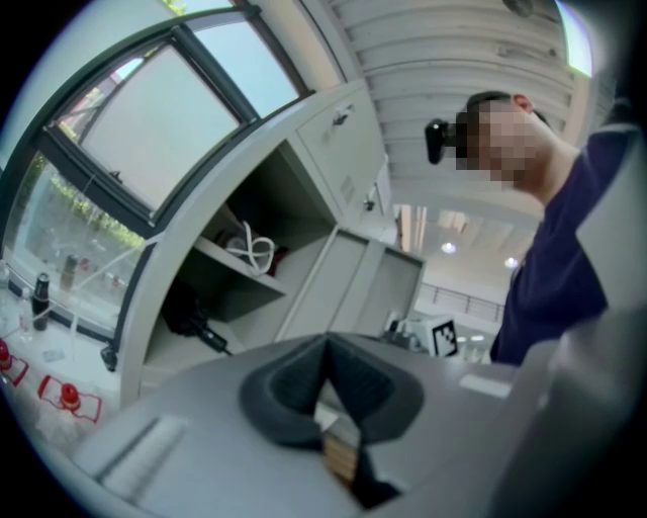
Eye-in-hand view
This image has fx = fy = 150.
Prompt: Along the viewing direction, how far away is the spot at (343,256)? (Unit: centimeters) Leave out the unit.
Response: 38

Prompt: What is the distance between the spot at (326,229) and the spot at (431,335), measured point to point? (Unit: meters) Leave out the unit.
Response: 0.36

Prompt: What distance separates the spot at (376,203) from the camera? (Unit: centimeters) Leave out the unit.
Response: 60

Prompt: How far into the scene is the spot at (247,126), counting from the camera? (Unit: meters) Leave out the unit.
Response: 0.66

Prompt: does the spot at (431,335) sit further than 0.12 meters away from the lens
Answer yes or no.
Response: yes

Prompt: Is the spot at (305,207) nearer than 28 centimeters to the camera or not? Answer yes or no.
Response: no

